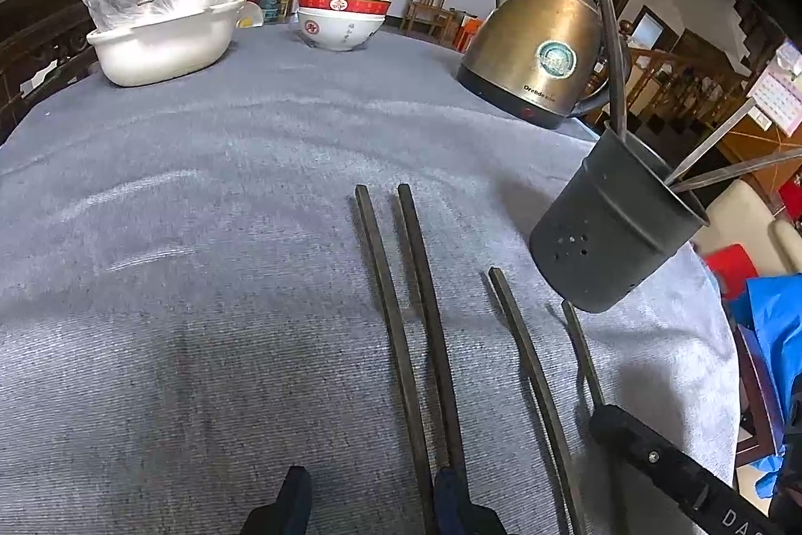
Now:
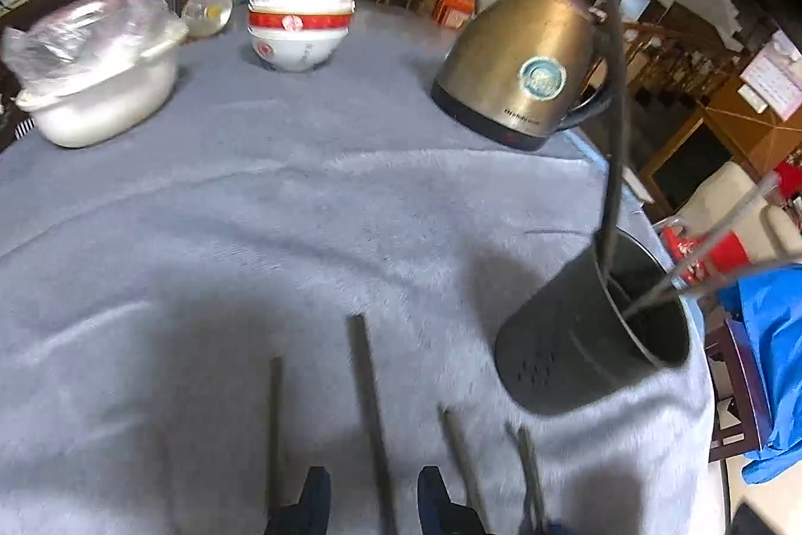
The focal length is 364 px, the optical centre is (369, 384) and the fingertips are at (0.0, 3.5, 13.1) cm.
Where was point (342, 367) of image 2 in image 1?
[386, 225]
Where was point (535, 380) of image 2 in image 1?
[574, 257]
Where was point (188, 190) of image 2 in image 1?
[236, 109]
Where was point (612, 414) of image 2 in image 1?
[646, 330]
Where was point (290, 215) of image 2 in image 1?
[332, 129]
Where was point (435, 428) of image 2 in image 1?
[479, 291]
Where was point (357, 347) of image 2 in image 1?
[403, 207]
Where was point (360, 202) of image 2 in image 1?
[397, 130]
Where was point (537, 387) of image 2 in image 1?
[574, 268]
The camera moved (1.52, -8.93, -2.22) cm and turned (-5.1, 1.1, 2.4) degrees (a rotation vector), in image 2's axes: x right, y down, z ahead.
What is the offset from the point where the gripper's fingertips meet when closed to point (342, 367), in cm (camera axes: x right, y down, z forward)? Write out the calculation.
Match in image 1: (386, 225)
Lens distortion: small
Without the rotation = (386, 225) rotated by (5.1, -1.1, -2.4) degrees = (372, 184)
Parallax in y = 184 - 367 = -183 px
Pixels from centre = 184 - 384 = -200 px
Depth = (focal length · move down - pixels from centre · move ahead) / parallax = (364 · (-8.93) - (-200) · (-2.22)) / (-183) = (-3250.52 - 444) / (-183) = -3694.52 / (-183) = 20.2 cm
Right of the camera = (x - centre x) · depth / focal length = (342 - 369) · 20.2 / 364 = -1.5 cm
Down from the camera = (y - centre y) · depth / focal length = (367 - 384) · 20.2 / 364 = -0.9 cm
From the fingertips = (right, down, depth) - fingertips = (-1.5, -0.9, 20.2) - (0.0, 3.5, 13.1) = (-1.5, -4.4, 7.1) cm
Would the fingertips close on that exact spot? no
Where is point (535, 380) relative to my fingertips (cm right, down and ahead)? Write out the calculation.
Match in image 1: (574, 257)
Lens distortion: too large to triangulate
Depth by eye ≈ 18.8 cm
Right of the camera ≈ 9.3 cm
Down from the camera ≈ -0.2 cm
From the fingertips = (right, down, depth) - fingertips = (9.3, -0.2, 18.8) - (0.0, 3.5, 13.1) = (9.3, -3.7, 5.7) cm
Would the fingertips close on that exact spot? no
